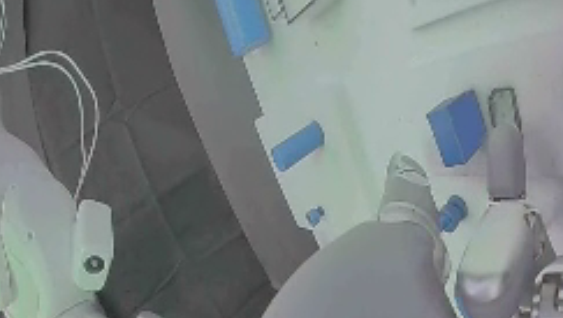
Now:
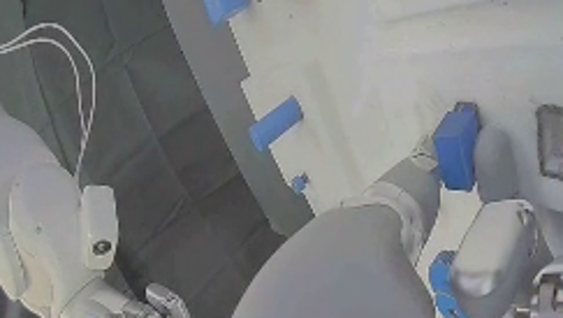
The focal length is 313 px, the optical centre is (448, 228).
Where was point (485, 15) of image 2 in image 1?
[518, 7]
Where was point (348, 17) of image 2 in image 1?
[380, 30]
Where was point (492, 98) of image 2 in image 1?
[527, 79]
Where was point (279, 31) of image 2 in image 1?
[301, 59]
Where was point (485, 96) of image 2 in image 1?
[521, 78]
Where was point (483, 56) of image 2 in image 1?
[517, 43]
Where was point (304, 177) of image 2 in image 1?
[319, 210]
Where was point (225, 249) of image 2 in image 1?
[223, 314]
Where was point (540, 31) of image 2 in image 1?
out of view
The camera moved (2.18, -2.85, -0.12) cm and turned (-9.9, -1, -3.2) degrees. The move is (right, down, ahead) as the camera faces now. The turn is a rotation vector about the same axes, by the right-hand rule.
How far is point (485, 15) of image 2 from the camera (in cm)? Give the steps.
Match in image 1: (518, 7)
Lens distortion: too large to triangulate
Depth by eye ≈ 10.1 cm
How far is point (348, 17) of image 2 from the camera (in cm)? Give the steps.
Match in image 1: (380, 30)
Lens distortion: too large to triangulate
Depth by eye ≈ 14.0 cm
